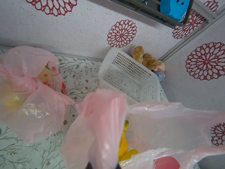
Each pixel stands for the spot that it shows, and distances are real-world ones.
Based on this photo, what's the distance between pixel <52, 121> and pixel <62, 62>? 11.8 inches
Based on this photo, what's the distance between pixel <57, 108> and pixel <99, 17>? 15.3 inches
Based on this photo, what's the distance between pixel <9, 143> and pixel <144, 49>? 30.9 inches
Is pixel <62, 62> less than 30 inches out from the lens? yes
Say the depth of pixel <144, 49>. 26.4 inches
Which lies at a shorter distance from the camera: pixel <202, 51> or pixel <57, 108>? pixel <57, 108>
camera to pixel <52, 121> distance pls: 10.7 inches
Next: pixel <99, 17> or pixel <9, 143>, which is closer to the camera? pixel <9, 143>
